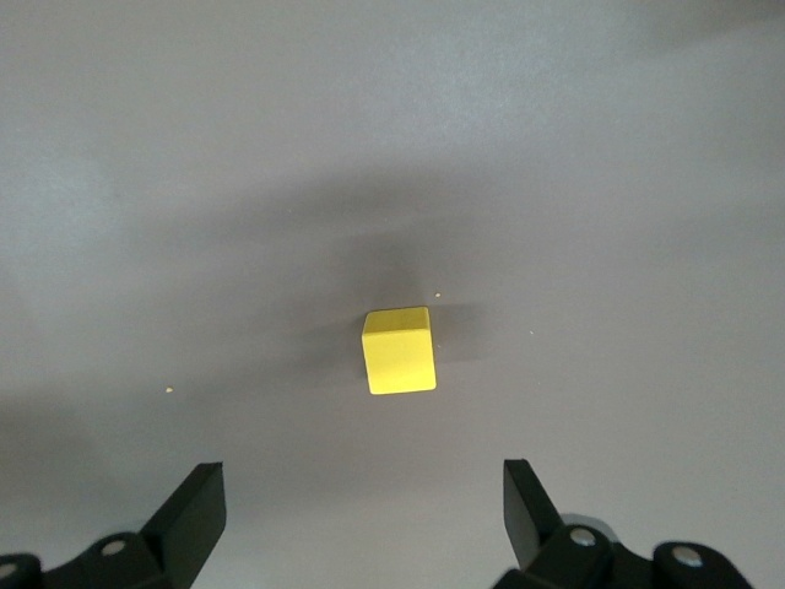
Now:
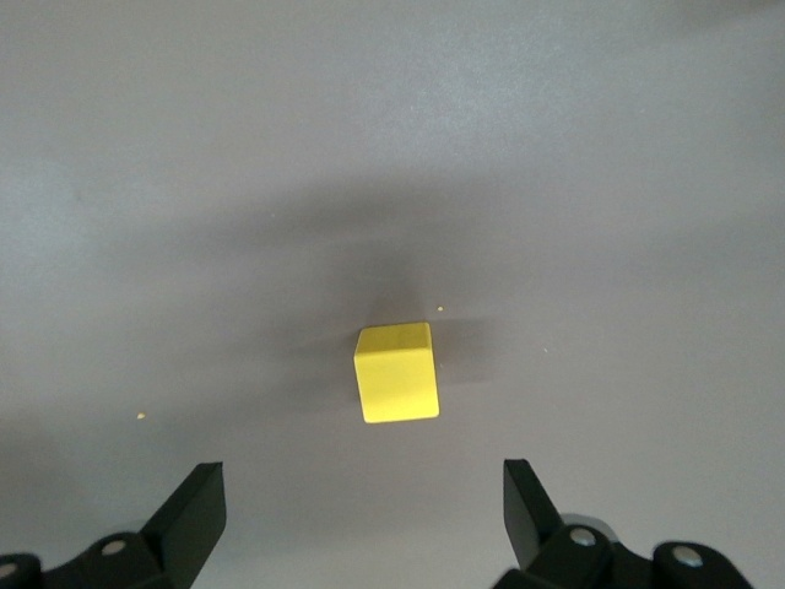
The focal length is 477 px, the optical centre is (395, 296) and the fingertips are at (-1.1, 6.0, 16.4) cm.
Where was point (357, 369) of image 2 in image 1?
[364, 348]
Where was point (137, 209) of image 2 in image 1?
[169, 204]
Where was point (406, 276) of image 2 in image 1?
[408, 266]
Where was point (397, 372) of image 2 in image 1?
[399, 350]
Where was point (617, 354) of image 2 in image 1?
[599, 338]
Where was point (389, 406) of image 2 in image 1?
[392, 380]
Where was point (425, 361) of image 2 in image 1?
[424, 341]
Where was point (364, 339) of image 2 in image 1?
[370, 321]
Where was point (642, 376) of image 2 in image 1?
[623, 359]
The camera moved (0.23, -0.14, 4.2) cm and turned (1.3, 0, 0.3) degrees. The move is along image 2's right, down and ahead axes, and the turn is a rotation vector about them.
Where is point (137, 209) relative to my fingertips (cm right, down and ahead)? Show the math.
In image 1: (169, 204)
Lens distortion: small
Corrected for the turn = (169, 204) rotated by (-1.3, 0, -0.3) degrees = (169, 216)
Disparity in x = 169 − 137 = 32 px
Pixels from centre = 169 − 395 = -226 px
Depth = (focal length × move right − pixels from centre × move ahead) / disparity = (477 × 0.23 − (-226) × 4.2) / 32 = (109.71 − (-949.2)) / 32 = 1058.91 / 32 = 33.1 cm
Right of the camera ≈ -18.1 cm
Down from the camera ≈ -6.1 cm
From the fingertips = (right, down, depth) − fingertips = (-18.1, -6.1, 33.1) − (-1.1, 6.0, 16.4) = (-17.0, -12.1, 16.7) cm
Between the fingers? no
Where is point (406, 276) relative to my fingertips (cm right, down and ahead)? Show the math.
In image 1: (408, 266)
Lens distortion: small
Corrected for the turn = (408, 266) rotated by (-1.3, 0, -0.3) degrees = (408, 277)
Disparity in x = 408 − 406 = 2 px, too small to triangulate
Depth ≈ 33.2 cm
Right of the camera = (x − centre x) × depth / focal length = (406 − 395) × 33.2 / 477 = 0.8 cm
Down from the camera = (y − centre y) × depth / focal length = (276 − 296) × 33.2 / 477 = -1.4 cm
From the fingertips = (right, down, depth) − fingertips = (0.8, -1.4, 33.2) − (-1.1, 6.0, 16.4) = (1.9, -7.4, 16.8) cm
Between the fingers? no
